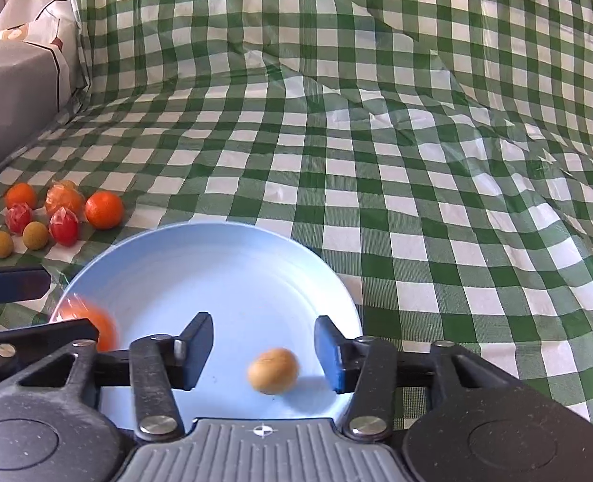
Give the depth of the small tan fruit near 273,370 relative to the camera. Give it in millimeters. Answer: 180 mm.
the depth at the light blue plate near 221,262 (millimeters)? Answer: 268 mm.
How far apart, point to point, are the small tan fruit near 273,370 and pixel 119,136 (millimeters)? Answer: 394 mm.
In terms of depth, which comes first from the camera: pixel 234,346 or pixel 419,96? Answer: Pixel 234,346.
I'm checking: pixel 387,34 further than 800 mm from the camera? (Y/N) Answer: N.
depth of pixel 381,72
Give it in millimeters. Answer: 504 mm.
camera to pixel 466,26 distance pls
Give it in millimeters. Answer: 475 mm.
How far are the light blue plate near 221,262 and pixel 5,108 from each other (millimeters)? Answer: 396 mm.
